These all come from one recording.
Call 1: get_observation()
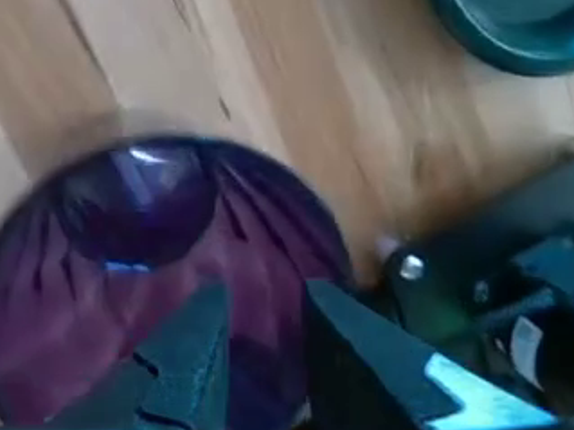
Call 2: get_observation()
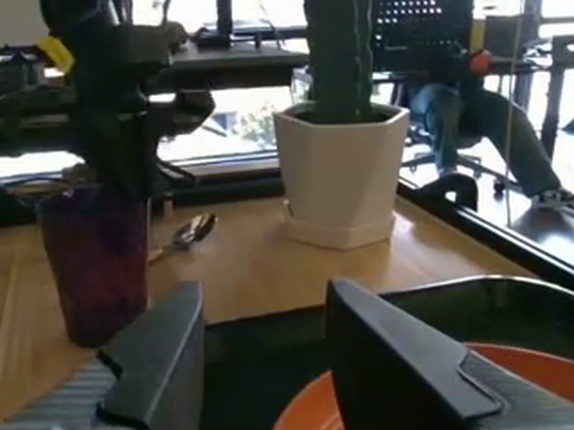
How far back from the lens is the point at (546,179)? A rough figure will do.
~3250 mm.
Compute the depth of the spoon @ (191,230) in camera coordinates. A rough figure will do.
~669 mm.
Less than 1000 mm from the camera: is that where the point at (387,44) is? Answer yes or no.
No.
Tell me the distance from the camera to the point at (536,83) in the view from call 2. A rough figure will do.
~3459 mm.
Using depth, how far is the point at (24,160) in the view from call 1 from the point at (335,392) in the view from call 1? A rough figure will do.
~180 mm.
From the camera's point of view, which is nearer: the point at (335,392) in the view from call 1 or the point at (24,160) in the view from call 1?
The point at (335,392) in the view from call 1.
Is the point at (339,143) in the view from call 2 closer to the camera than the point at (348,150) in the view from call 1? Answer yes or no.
No.
